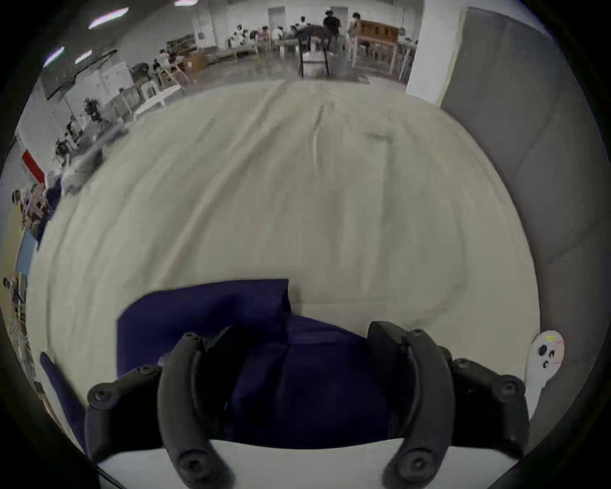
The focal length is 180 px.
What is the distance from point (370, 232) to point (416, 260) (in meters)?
0.043

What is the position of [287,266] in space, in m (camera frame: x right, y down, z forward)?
(-0.012, 0.014, 0.121)

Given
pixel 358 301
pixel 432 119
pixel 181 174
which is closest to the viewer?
pixel 358 301

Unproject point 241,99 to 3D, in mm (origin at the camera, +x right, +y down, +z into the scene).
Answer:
(-123, -280, 259)

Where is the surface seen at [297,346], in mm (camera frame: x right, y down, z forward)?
(-4, 52, 84)

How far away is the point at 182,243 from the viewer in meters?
0.128

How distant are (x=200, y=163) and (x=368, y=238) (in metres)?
0.194

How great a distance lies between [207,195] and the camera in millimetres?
149

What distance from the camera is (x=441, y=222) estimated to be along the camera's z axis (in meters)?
0.138

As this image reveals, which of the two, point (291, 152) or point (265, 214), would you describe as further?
point (291, 152)

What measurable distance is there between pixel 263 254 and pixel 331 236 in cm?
5.1

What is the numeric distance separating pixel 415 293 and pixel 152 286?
20.4 centimetres

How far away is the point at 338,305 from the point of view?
0.360 feet

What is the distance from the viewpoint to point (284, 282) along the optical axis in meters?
0.114

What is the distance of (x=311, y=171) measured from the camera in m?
0.160

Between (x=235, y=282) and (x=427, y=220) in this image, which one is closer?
(x=235, y=282)

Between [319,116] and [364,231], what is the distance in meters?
0.188

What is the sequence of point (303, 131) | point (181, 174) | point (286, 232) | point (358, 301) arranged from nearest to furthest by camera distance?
point (358, 301)
point (286, 232)
point (181, 174)
point (303, 131)

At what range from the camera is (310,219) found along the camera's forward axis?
5.39 inches

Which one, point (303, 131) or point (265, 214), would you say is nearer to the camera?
point (265, 214)

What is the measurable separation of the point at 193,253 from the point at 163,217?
62 millimetres

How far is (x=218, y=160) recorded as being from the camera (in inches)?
6.73

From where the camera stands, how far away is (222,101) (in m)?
0.263
